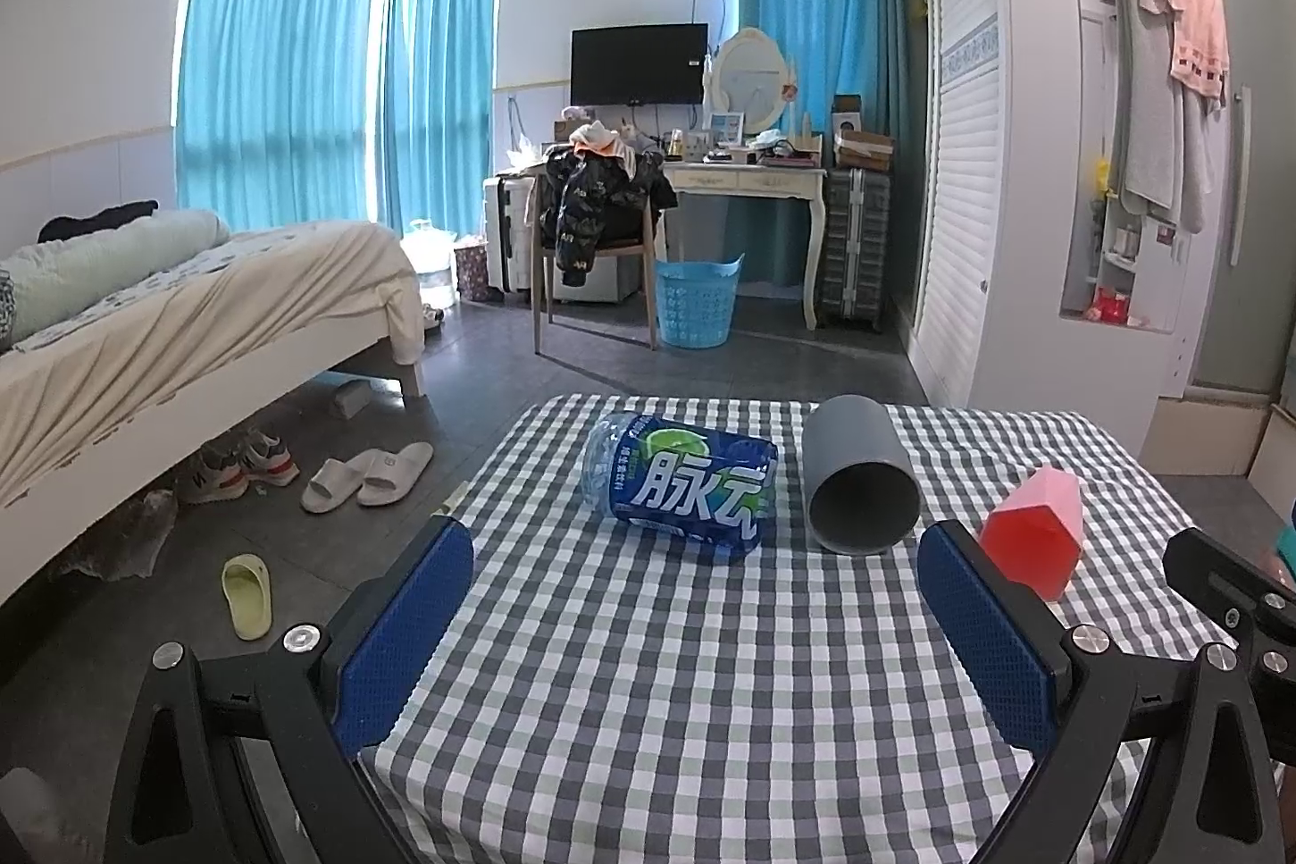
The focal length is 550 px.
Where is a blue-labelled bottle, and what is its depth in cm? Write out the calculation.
Location: (676, 479)
Endpoints: (583, 463), (772, 503)
Apparent size = sqrt((772 - 583)^2 + (503 - 463)^2) = 193 px
True size: about 11.3 cm
Depth = focal length * true size / apparent size = 550 * 11.3 / 193 = 32.2 cm
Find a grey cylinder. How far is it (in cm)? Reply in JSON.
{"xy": [859, 487], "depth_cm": 36.6}
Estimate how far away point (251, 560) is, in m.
0.814
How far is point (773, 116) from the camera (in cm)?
243.2
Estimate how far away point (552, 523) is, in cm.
34.1
